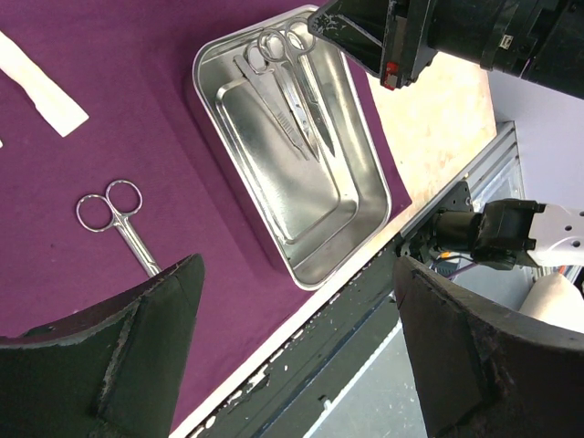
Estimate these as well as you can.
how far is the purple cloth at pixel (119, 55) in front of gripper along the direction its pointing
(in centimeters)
18.6cm in the pointing direction.
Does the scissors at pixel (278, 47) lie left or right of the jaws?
Left.
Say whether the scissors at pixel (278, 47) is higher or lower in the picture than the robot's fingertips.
In the picture, the scissors at pixel (278, 47) appears higher than the robot's fingertips.
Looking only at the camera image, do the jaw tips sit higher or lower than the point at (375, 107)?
In the camera image, the jaw tips appear lower than the point at (375, 107).
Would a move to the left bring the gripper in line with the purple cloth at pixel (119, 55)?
Yes.
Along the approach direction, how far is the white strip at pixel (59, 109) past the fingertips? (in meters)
Around 0.137m forward.
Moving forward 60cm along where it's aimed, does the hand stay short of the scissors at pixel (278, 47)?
No.
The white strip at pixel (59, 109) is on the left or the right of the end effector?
Left for the white strip at pixel (59, 109).
